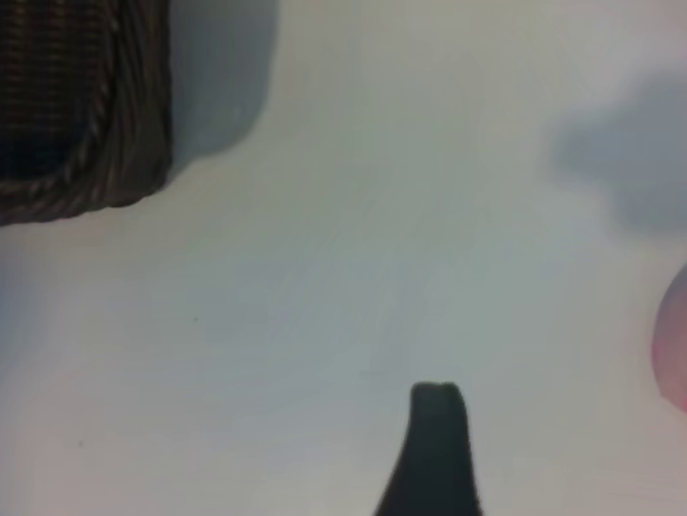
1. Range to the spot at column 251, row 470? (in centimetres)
32.8 cm
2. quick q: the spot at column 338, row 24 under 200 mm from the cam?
no
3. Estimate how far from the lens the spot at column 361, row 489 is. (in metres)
0.316 m
